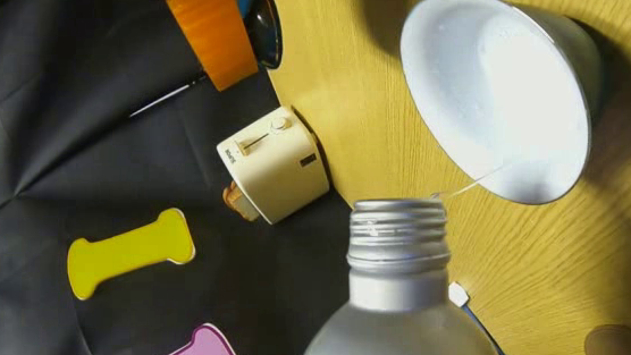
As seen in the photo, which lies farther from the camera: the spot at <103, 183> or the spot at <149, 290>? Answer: the spot at <103, 183>
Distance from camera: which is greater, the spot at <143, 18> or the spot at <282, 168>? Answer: the spot at <143, 18>
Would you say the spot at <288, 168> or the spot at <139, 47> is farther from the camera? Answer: the spot at <139, 47>
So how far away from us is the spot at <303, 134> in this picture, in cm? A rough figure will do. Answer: 62 cm
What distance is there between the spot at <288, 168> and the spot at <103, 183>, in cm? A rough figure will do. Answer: 44 cm
